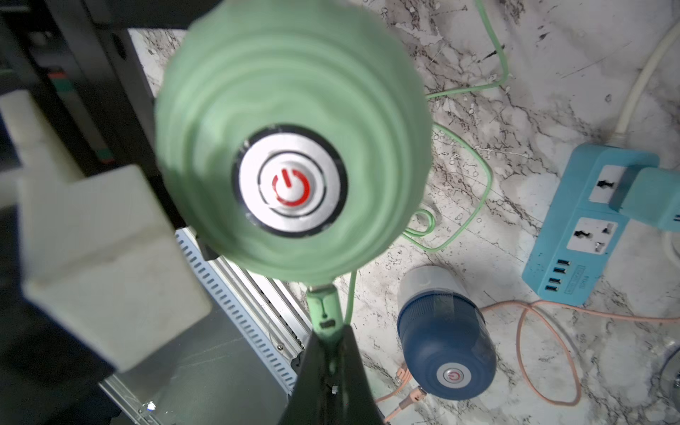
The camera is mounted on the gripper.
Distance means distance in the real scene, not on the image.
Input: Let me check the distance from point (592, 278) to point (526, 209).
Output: 9cm
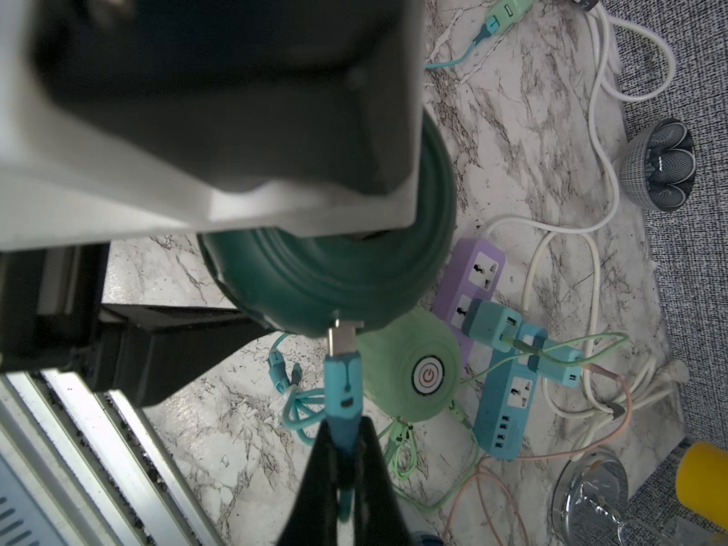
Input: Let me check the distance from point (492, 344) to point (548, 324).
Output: 20cm
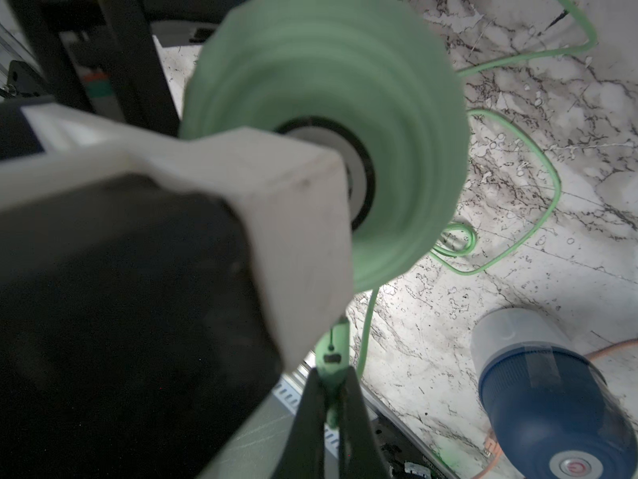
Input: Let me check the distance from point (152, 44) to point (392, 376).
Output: 37cm
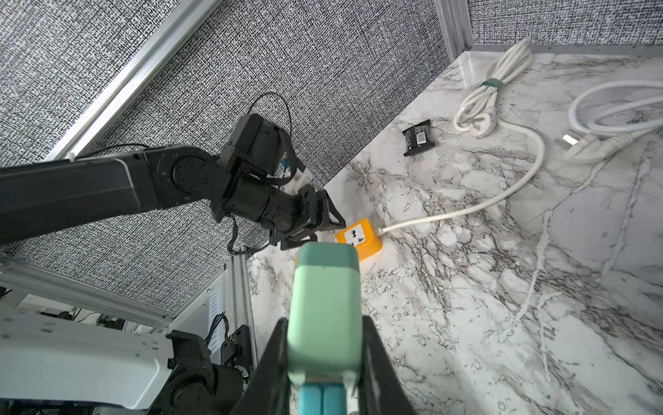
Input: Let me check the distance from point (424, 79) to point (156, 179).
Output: 65cm
